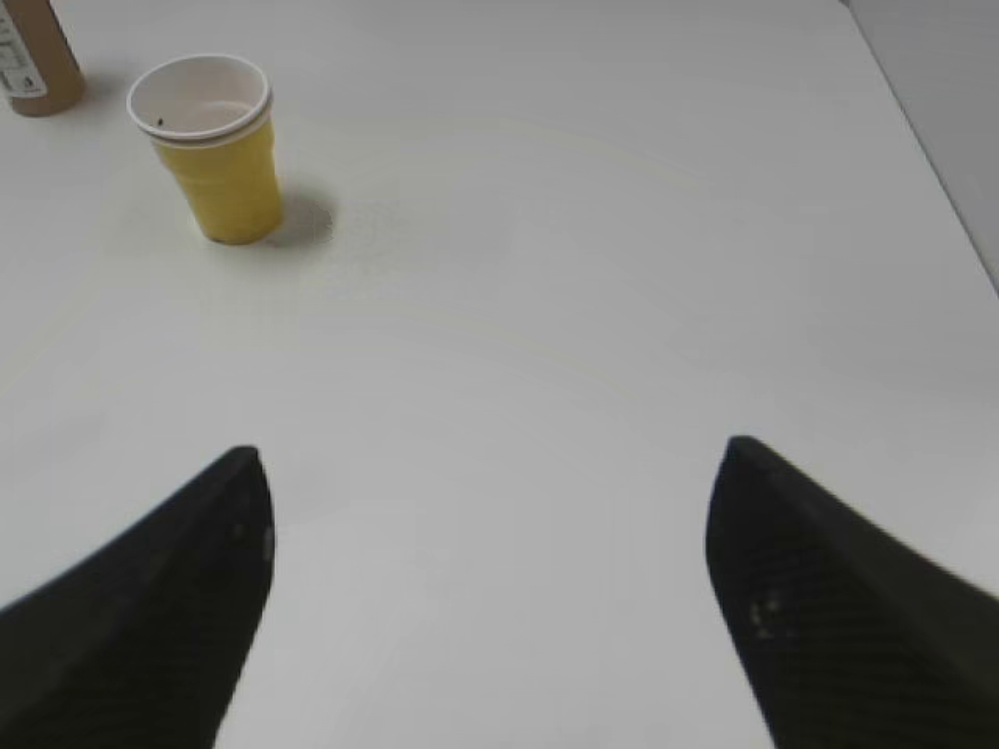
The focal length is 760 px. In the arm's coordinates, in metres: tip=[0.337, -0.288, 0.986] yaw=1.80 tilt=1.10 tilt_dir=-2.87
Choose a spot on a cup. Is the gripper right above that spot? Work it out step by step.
Cup: at (199, 105)
Where the gripper would land: below the picture
Offset right in the picture: about -0.168 m
Offset up in the picture: about 0.319 m
Picture right, in the arm's axes = (cos(yaw), sin(yaw)) = (cos(1.80), sin(1.80)) = (-0.227, 0.974)
Picture up, in the arm's axes = (-sin(yaw), cos(yaw)) = (-0.974, -0.227)
Move = offset right * picture right + offset up * picture up = -0.168 * (-0.227, 0.974) + 0.319 * (-0.974, -0.227) = (-0.273, -0.236) m
Target = tip + move = (0.337, -0.288) + (-0.273, -0.236) = (0.064, -0.524) m
Length of the move = sqrt((-0.273)^2 + (-0.236)^2) = 0.361 m
Lined up (within 0.02 m)? 0.361 >= 0.02, so no
